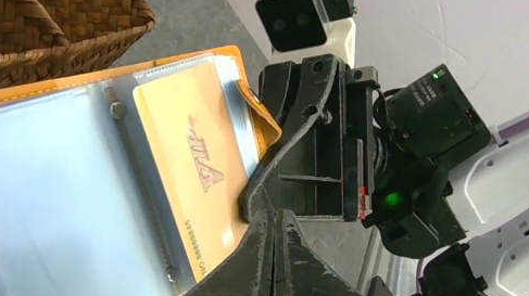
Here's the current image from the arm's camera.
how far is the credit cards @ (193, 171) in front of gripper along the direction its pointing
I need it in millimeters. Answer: about 38 millimetres
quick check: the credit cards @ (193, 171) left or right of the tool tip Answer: left
